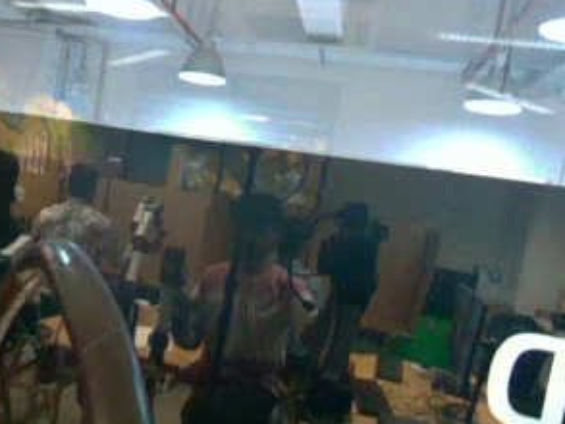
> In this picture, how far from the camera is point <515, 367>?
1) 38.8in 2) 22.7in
2
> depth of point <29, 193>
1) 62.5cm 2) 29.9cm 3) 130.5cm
1
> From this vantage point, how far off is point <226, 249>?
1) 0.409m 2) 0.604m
2
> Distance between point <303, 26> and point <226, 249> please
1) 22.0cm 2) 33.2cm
1
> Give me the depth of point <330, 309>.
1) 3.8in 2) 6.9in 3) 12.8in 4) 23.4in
4
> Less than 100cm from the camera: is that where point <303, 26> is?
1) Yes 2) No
1
